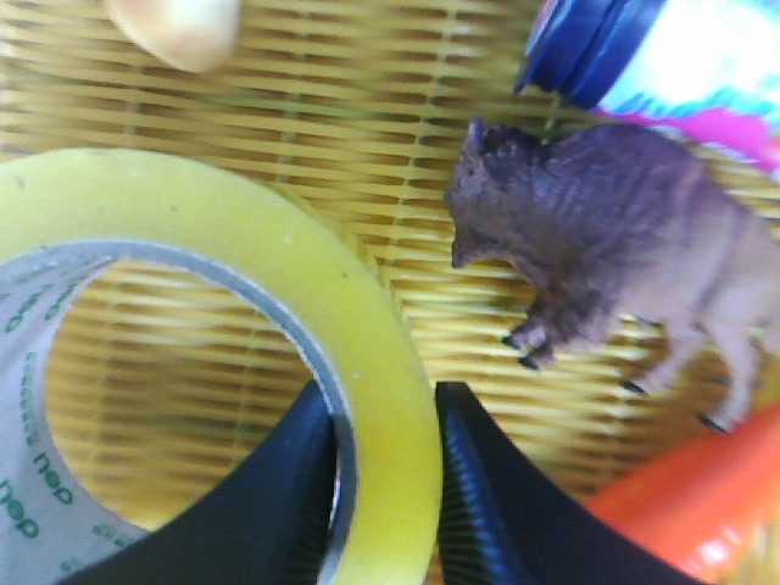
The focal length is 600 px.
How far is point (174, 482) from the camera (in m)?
0.174
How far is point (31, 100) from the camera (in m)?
0.161
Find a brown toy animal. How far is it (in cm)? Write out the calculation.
Position in the image: (609, 232)
Edge pixels: (587, 349), (658, 132)
Apparent size = sqrt((658 - 587)^2 + (349 - 132)^2) = 228 px
Real size ≈ 5.4 cm
Depth = focal length * real size / apparent size = 600 * 5.4 / 228 = 14.2 cm
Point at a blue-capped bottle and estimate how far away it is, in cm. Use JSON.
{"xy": [659, 50], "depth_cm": 12.1}
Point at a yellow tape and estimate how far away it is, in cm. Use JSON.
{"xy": [232, 232], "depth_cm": 8.8}
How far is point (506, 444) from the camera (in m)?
0.089
